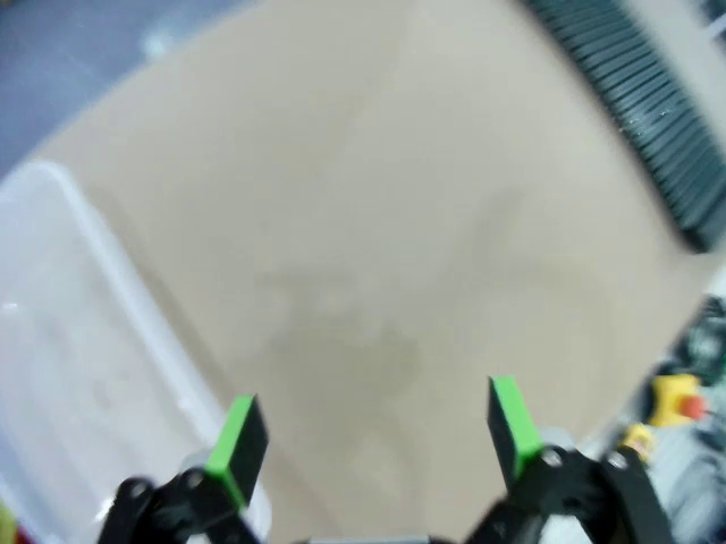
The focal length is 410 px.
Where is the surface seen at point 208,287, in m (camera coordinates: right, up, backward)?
(-0.143, 0.004, -0.340)

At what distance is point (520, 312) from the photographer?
37.6 centimetres

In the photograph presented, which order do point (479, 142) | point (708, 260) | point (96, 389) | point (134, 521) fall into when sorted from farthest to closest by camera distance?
point (708, 260) → point (479, 142) → point (96, 389) → point (134, 521)

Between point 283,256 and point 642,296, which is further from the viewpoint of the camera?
point 642,296

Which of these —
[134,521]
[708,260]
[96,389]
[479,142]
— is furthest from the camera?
[708,260]

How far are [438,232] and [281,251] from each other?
0.466 ft

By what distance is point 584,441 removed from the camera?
0.382 m

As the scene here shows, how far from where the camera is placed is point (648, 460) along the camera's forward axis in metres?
0.537

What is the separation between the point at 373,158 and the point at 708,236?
1.339ft

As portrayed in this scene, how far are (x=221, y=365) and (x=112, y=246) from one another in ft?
0.504

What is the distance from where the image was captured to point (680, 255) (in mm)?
409

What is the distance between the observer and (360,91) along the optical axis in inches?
14.45

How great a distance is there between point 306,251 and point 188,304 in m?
0.115

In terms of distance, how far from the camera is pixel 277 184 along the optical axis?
13.87 inches

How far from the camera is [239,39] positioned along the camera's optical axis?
1.169 feet

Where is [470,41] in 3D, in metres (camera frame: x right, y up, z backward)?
(0.110, 0.277, -0.386)

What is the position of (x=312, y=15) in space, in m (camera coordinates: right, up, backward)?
(-0.063, 0.296, -0.367)

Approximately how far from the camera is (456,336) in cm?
36.7

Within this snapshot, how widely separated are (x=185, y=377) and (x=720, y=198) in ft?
2.152

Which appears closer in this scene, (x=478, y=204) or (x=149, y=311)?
(x=149, y=311)

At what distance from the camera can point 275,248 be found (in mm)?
349

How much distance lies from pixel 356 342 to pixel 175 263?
178 millimetres
